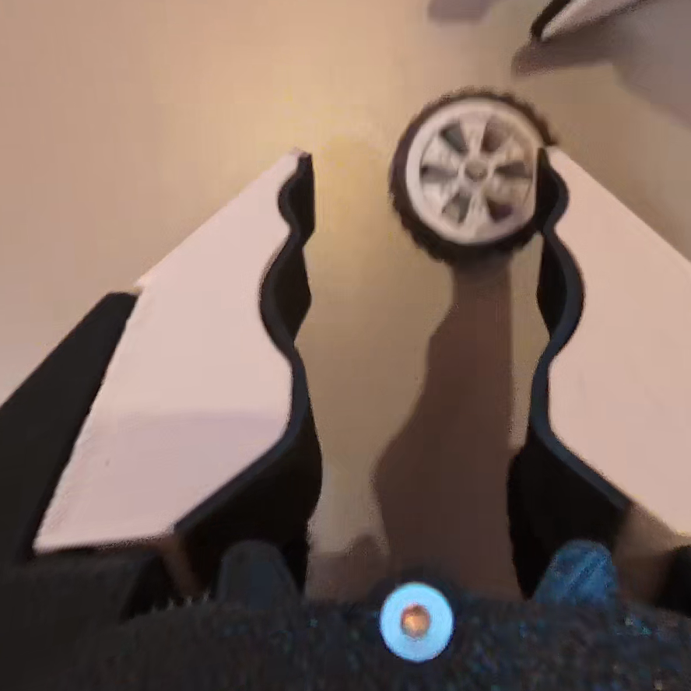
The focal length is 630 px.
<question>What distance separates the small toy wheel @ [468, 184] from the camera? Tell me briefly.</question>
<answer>Close to 165 mm.</answer>
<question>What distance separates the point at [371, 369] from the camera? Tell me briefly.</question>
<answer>Close to 174 mm.</answer>
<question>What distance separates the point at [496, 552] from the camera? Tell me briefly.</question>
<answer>Close to 180 mm.</answer>
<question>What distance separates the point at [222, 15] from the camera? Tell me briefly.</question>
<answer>Close to 165 mm.</answer>
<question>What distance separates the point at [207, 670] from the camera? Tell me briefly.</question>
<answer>Close to 56 mm.</answer>
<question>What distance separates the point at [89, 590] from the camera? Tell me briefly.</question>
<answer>Close to 66 mm.</answer>
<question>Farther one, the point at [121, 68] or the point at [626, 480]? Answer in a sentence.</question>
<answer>The point at [121, 68] is further.</answer>
